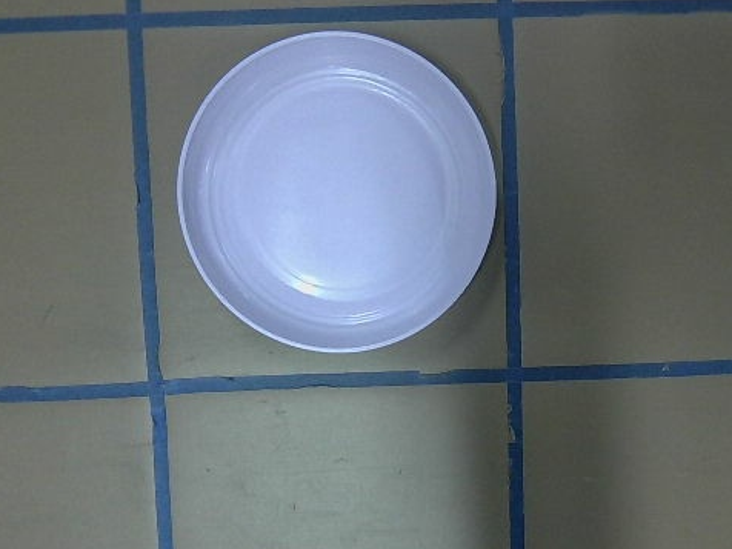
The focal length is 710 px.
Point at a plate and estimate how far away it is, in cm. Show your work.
Pixel: (336, 179)
Edges: (177, 192), (495, 192)
Size in the image = 495 - 177 = 318 px
Real size ~ 20.2 cm
Distance = focal length * real size / size in the image = 710 * 20.2 / 318 = 45.1 cm
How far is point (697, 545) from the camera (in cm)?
49.6
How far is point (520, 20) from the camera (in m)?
0.468
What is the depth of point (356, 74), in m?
0.460
